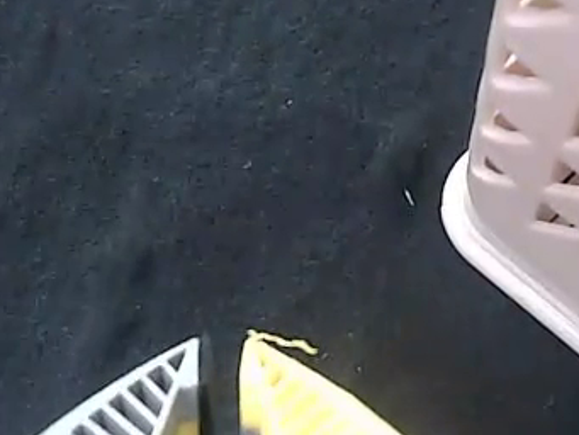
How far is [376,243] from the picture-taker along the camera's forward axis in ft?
0.601

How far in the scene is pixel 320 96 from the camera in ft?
0.659

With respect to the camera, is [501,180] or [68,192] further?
[68,192]

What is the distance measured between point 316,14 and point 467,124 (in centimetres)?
5.2

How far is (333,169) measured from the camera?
0.192 meters

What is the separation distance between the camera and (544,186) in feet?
0.466

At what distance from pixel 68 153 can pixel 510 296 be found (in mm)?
115

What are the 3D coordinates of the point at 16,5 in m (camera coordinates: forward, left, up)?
(0.223, 0.080, 0.062)

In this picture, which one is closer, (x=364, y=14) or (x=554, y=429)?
(x=554, y=429)

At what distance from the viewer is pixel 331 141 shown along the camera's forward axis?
0.640 feet

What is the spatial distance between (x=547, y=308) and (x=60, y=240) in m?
0.115

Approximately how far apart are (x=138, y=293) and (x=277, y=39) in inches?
3.08

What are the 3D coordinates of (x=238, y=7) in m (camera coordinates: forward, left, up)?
(0.215, 0.014, 0.058)

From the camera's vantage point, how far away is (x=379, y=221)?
0.185m

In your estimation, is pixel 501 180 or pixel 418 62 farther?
pixel 418 62

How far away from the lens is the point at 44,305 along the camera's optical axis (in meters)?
0.183

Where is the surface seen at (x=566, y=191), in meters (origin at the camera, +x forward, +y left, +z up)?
(0.137, -0.048, 0.005)

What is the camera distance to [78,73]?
21.1 centimetres

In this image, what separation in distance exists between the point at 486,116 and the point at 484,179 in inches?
0.73

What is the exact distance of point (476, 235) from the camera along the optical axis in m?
0.179

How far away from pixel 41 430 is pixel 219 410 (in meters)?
0.040
